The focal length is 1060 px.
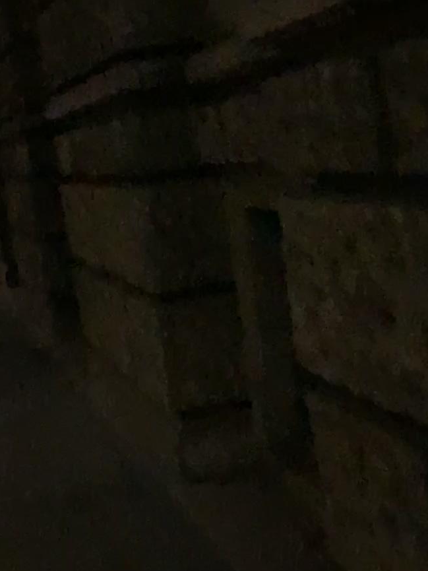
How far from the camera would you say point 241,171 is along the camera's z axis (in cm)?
397

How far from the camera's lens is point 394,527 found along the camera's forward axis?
2.39m

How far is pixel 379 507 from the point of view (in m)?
2.46

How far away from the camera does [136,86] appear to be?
14.6 ft

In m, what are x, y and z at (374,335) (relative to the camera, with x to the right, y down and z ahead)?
(0.34, 0.10, 2.32)

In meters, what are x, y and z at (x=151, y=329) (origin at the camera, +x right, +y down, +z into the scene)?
(-0.27, 0.19, 4.52)

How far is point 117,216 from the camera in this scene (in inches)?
190

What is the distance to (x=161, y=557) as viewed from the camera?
3.80m

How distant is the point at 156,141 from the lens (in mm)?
4431

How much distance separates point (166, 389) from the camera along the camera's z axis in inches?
176

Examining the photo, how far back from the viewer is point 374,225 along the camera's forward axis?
2.24m
